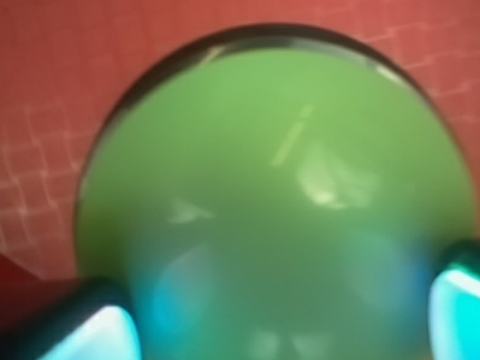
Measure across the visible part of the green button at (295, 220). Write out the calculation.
True span ≈ 5.9 cm
Endpoints: (138, 309), (449, 134)
Span in the image = √((449 − 138)² + (309 − 134)²) = 357 px
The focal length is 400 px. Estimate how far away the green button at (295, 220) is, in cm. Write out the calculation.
Distance = focal length × true span ÷ span in the image = 400 × 5.9 ÷ 357 = 6.6 cm
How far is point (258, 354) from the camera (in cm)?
6.7
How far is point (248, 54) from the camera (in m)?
0.062
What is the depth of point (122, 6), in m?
0.090
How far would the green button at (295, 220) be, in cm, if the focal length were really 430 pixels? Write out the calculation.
Distance = focal length × true span ÷ span in the image = 430 × 5.9 ÷ 357 = 7.1 cm
